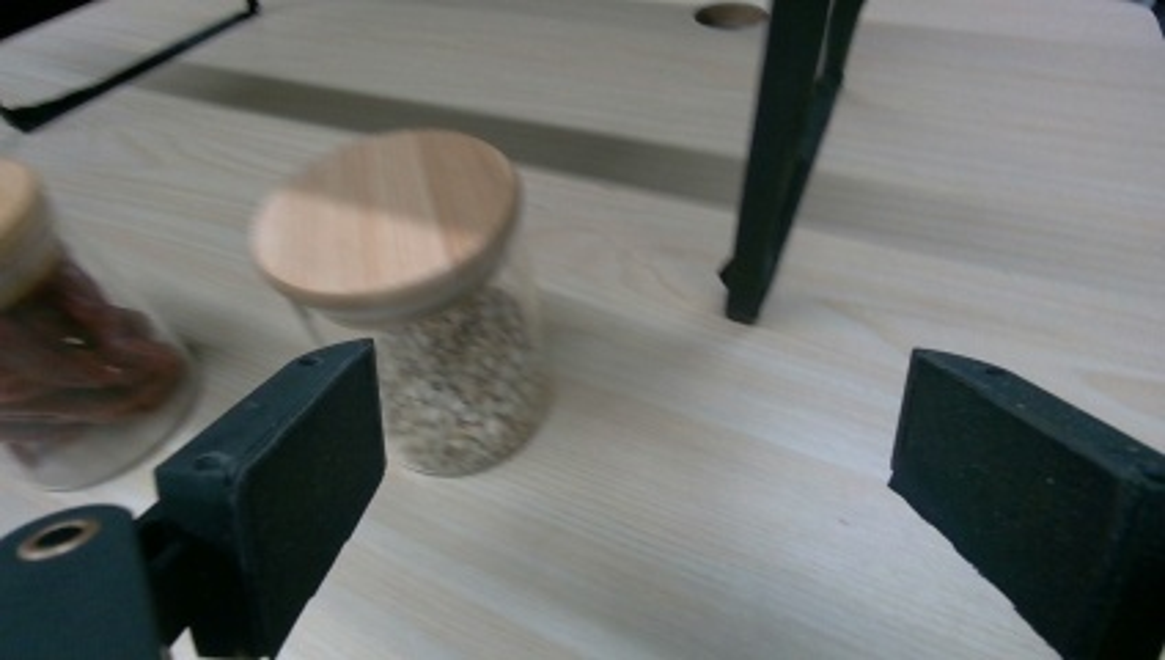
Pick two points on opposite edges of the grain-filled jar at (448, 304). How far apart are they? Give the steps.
Real size ~ 10.1 cm
Edges: (337, 149), (535, 426)
Apparent size = sqrt((535 - 337)**2 + (426 - 149)**2) = 340 px
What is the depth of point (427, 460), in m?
0.187
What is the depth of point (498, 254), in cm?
14.0
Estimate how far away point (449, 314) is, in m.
0.140
